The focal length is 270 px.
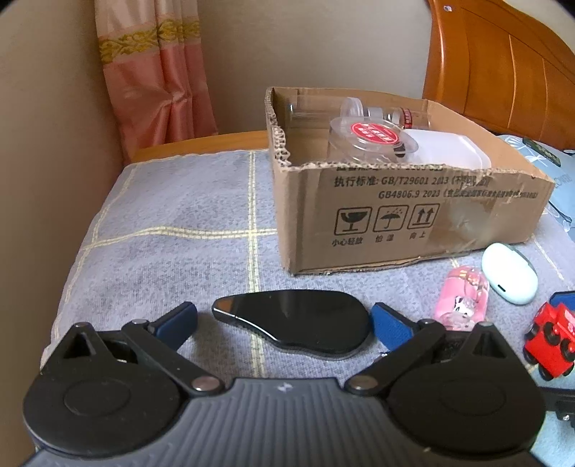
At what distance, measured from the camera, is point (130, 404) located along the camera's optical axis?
0.05m

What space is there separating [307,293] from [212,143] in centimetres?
26.7

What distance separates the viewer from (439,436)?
3.6 centimetres

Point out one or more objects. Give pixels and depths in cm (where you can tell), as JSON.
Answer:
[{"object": "red-labelled lid", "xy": [374, 135], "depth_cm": 21.0}, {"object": "rounded case", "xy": [510, 273], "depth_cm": 14.5}, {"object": "pink curtain", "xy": [155, 72], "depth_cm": 42.4}, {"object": "cardboard box", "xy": [395, 216], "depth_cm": 14.6}, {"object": "white box", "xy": [446, 147], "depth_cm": 20.6}, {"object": "wooden headboard", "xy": [503, 65]}]

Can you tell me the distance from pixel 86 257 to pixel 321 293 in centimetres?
18.9

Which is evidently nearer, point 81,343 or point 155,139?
point 81,343

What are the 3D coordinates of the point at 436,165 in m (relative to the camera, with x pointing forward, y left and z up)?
(0.128, -0.084, 0.042)

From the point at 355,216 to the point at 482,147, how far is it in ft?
0.78

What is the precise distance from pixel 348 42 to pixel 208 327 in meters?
0.90

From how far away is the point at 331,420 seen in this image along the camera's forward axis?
0.04 metres

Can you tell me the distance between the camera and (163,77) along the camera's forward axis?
446mm

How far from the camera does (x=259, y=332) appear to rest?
0.440ft

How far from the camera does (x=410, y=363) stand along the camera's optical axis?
64 millimetres

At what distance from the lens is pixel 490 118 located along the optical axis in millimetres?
642

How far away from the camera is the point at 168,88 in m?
0.47

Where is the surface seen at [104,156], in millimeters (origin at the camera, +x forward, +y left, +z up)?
(491, 412, 195)

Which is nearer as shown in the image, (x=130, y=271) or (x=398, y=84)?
(x=130, y=271)

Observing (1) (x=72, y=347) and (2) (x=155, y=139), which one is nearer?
(1) (x=72, y=347)
